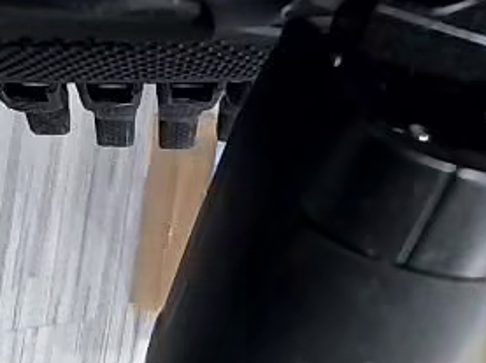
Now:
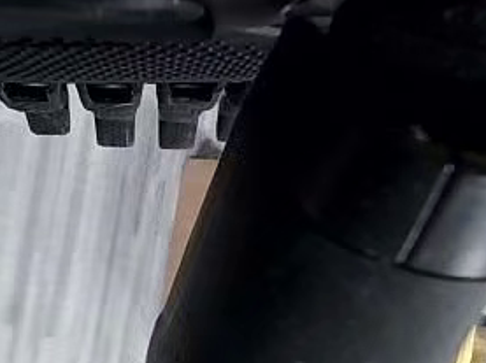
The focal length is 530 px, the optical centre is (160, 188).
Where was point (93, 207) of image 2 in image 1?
[74, 158]
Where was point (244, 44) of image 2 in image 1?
on the gripper
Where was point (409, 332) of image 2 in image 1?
on the gripper
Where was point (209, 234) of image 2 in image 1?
on the gripper
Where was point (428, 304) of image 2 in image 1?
on the gripper
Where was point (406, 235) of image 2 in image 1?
on the gripper
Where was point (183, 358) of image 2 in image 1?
on the gripper
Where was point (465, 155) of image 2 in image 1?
on the gripper
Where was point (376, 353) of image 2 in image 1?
on the gripper
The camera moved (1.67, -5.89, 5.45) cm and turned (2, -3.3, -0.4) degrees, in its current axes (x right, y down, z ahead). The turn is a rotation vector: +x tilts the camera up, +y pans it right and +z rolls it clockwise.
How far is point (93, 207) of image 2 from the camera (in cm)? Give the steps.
Match in image 1: (74, 158)
Lens distortion: small
Corrected for the turn = (74, 158) rotated by (-2, 3.3, 0.4) degrees = (105, 176)
Shift in y = 176 − 207 = -31 px
Pixels from centre = 176 − 188 = -12 px
Depth = (focal length × move down − pixels from centre × move ahead) ÷ shift = (530 × (-5.89) − (-12) × 5.45) ÷ (-31) = (-3121.7 − (-65.4)) ÷ (-31) = -3056.3 ÷ (-31) = 98.6 cm
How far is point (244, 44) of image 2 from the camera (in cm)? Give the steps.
Match in image 1: it moves with the camera, so can't triangulate
Depth ≈ 7.0 cm
